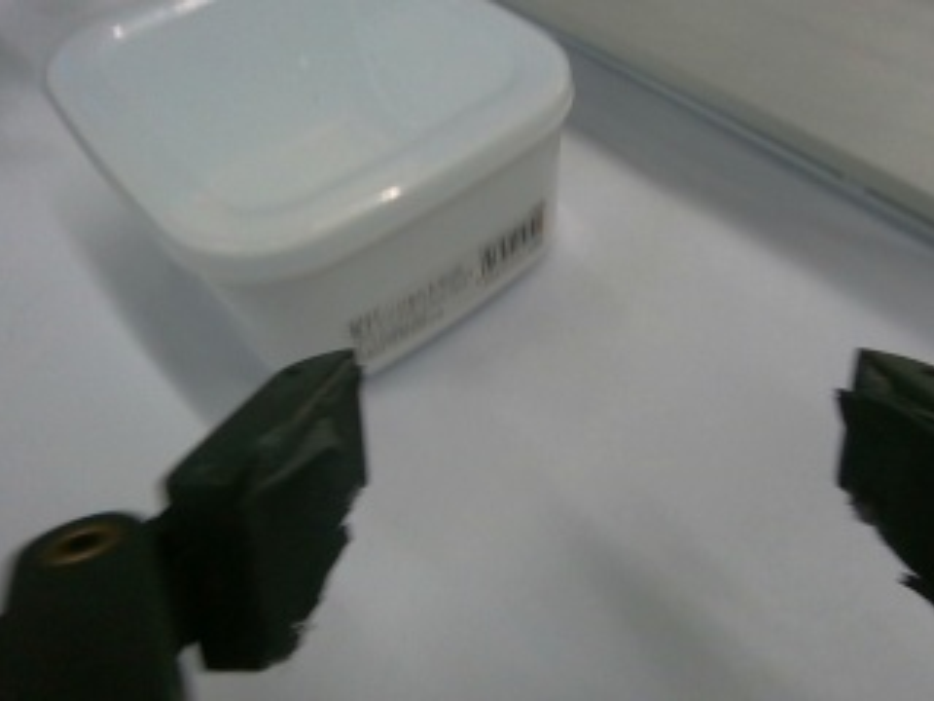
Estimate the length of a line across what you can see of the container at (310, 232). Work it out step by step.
Actual size ≈ 10.9 cm
Edge pixels: (118, 185), (553, 185)
Apparent size = 553 - 118 = 435 px
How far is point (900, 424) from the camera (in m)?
0.080
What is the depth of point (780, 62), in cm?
25.4
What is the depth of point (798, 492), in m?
0.170
